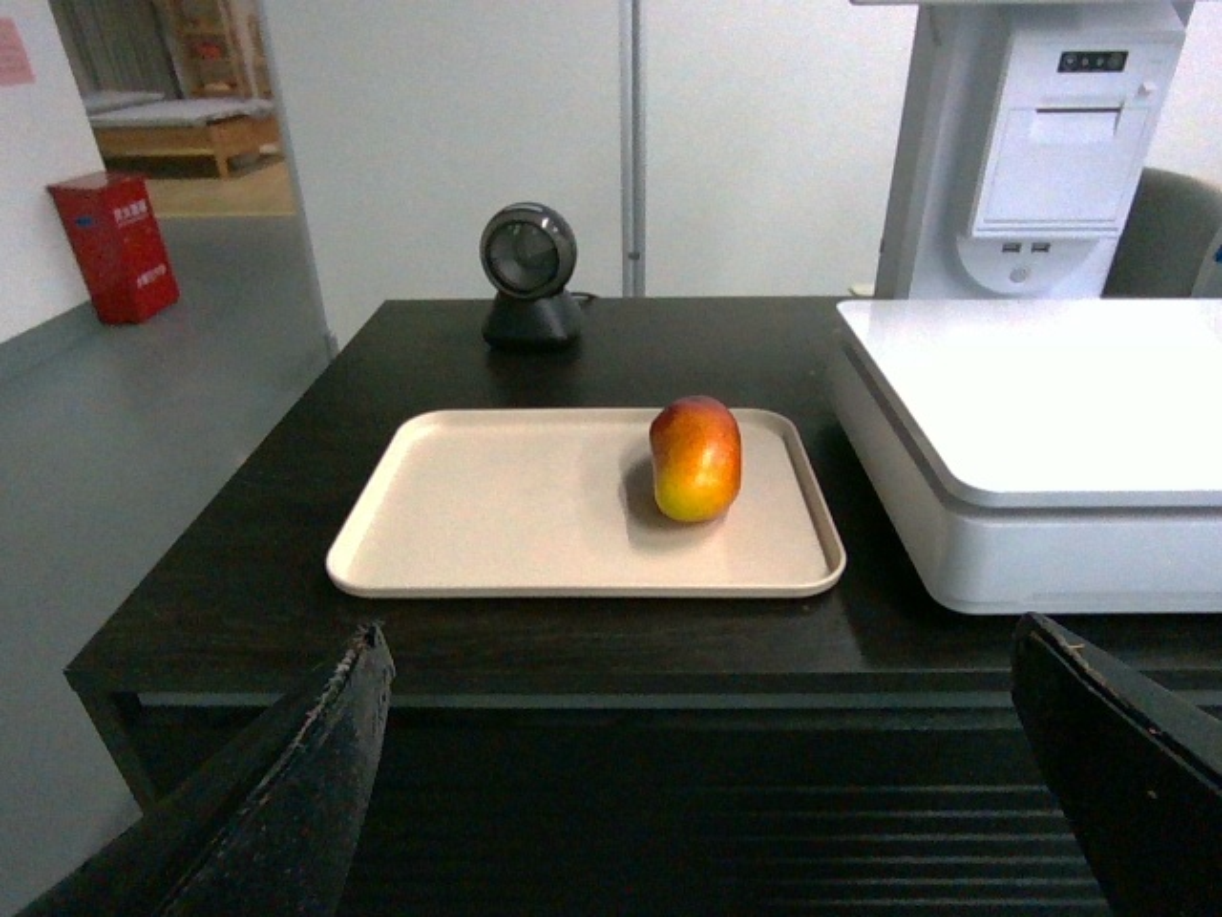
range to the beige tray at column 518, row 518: 50.2 centimeters
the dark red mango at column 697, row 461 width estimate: 5.6 centimeters
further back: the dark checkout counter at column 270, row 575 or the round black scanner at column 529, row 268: The round black scanner
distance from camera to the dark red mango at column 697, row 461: 47.2 centimeters
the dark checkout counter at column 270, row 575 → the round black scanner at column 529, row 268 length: 39.7 centimeters
